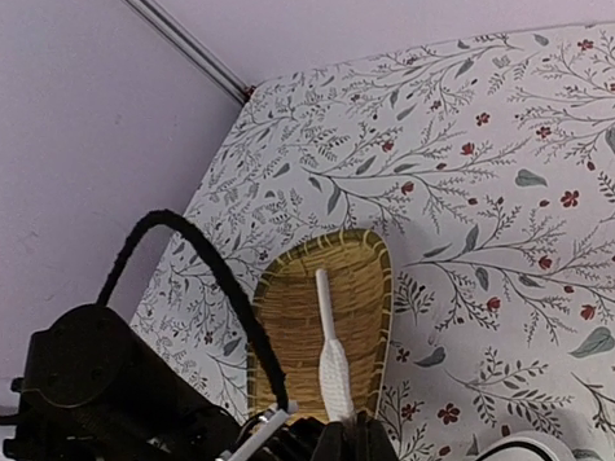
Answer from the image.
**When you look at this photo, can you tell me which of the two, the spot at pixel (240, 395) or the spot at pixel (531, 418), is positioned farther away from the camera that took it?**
the spot at pixel (240, 395)

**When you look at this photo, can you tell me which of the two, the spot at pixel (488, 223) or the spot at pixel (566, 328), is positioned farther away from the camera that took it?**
the spot at pixel (488, 223)

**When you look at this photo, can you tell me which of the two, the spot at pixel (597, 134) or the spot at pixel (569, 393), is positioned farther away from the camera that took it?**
the spot at pixel (597, 134)

